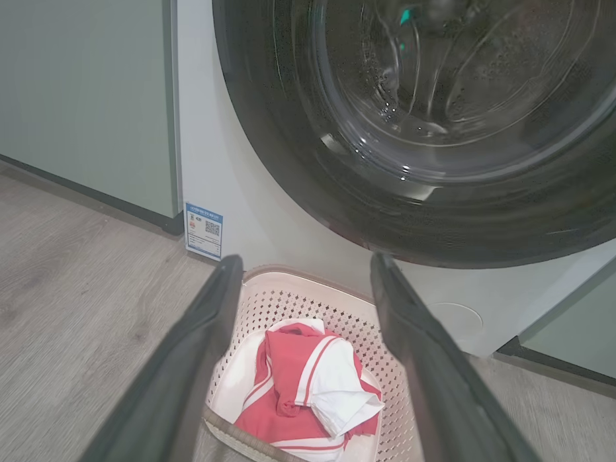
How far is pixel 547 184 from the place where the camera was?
34.8cm

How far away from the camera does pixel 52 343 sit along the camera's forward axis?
1.639ft

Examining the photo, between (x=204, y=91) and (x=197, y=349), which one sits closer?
(x=197, y=349)

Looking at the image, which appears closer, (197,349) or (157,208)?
(197,349)

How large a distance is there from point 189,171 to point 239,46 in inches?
9.00

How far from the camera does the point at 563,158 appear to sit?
0.335 metres

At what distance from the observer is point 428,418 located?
2.40 inches

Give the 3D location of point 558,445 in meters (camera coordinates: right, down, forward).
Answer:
(0.453, 0.389, 0.538)

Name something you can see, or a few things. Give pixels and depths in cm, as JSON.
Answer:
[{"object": "washing machine door", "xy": [474, 128], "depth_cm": 39.5}, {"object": "blue-white sticker", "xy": [204, 231], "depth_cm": 60.0}, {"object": "clothes", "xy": [302, 385], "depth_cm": 39.9}, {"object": "basket", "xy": [289, 303], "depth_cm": 52.7}]

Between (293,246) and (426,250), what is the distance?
0.726 feet

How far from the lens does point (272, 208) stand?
1.691ft

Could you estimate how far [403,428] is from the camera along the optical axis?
1.388ft

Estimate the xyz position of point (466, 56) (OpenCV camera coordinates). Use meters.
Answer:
(0.174, -0.192, 0.358)

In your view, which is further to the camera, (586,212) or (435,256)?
(435,256)

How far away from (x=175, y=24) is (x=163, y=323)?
1.475 ft

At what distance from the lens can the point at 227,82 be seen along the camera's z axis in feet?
1.242

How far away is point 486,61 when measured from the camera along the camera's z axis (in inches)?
13.95

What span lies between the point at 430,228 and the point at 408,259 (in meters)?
0.057
